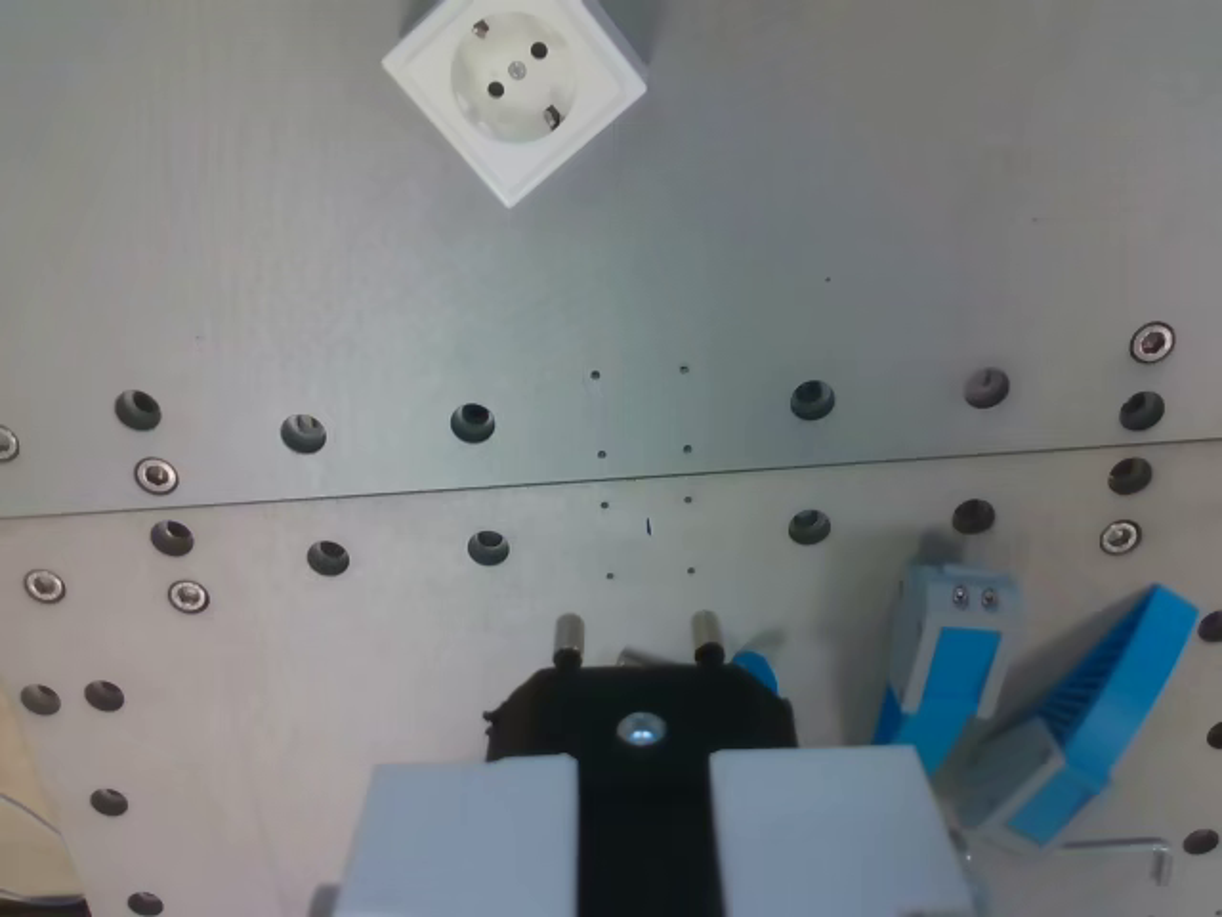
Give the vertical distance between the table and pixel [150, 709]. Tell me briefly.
It's 0.0 cm up.
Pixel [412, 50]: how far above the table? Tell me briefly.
Its height is 5.2 cm.
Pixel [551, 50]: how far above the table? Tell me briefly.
It's 3.9 cm up.
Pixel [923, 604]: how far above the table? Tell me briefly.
Its height is 3.5 cm.
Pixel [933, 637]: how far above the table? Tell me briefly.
Its height is 4.3 cm.
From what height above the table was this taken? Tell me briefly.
It's 43.1 cm up.
